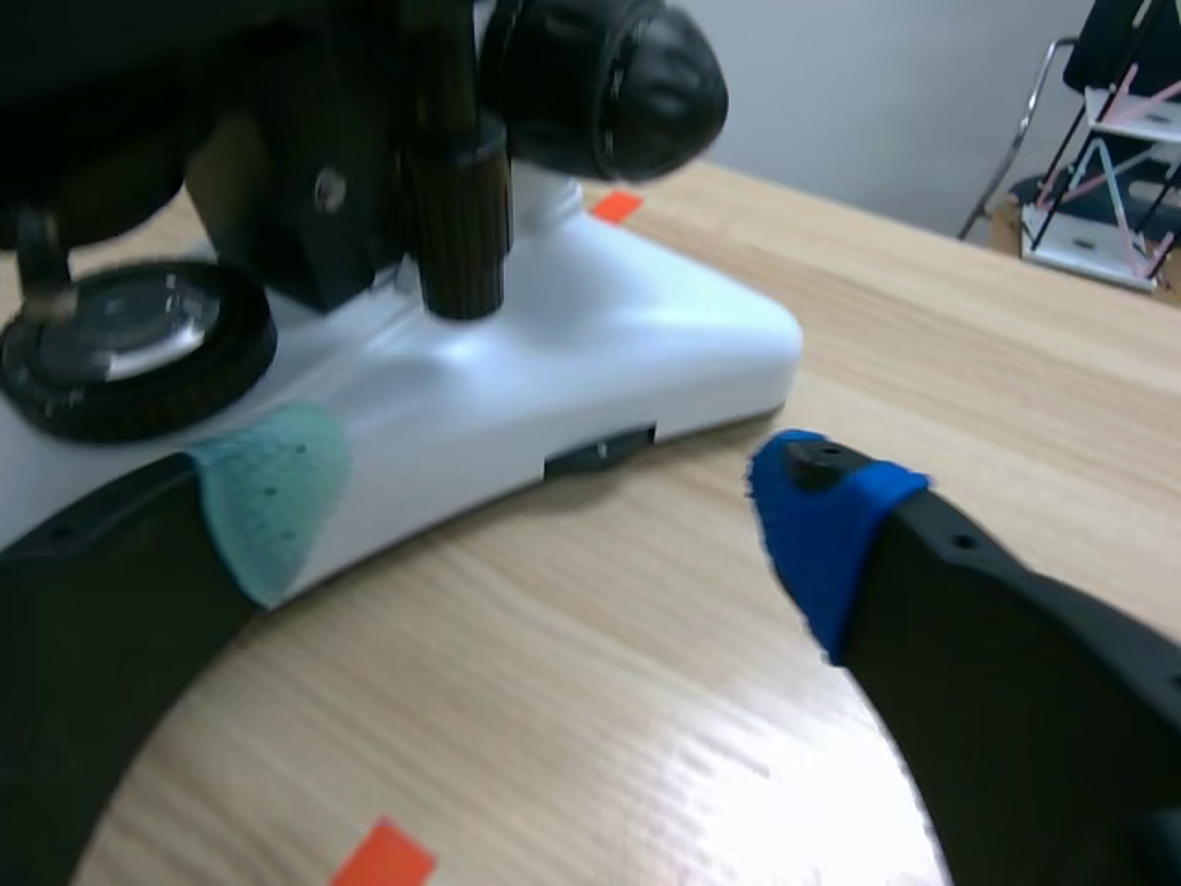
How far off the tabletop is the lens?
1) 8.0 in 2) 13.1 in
1
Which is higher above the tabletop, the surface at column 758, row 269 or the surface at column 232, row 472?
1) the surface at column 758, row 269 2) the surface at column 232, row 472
2
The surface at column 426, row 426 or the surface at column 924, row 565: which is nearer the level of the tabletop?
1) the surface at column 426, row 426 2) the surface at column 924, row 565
1
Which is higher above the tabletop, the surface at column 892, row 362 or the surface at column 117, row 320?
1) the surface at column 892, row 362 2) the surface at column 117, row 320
2
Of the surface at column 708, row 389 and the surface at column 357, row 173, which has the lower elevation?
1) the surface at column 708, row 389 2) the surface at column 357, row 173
1
